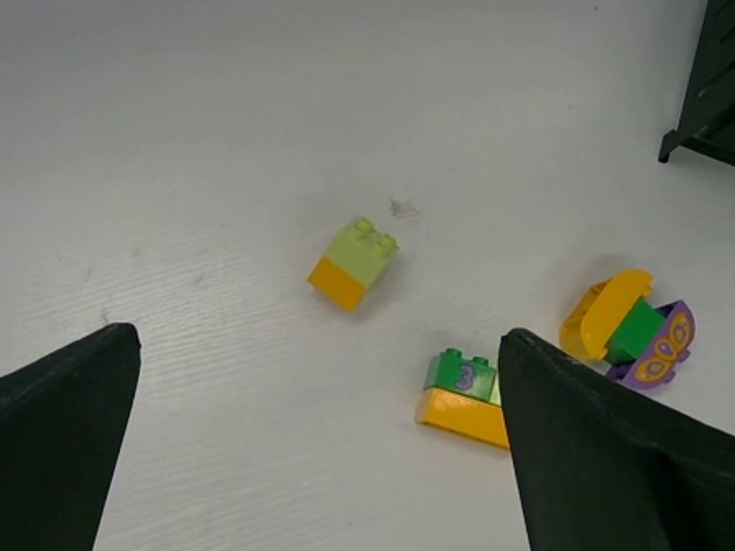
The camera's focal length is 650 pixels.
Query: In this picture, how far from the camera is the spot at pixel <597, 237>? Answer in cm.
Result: 42.0 cm
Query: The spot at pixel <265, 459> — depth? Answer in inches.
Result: 14.4 in
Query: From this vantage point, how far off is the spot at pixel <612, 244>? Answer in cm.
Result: 42.0 cm
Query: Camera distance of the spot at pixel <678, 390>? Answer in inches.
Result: 15.8 in
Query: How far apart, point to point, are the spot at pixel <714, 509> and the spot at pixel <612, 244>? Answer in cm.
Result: 37.9 cm
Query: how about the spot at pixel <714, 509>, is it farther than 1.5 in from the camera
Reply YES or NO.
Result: YES
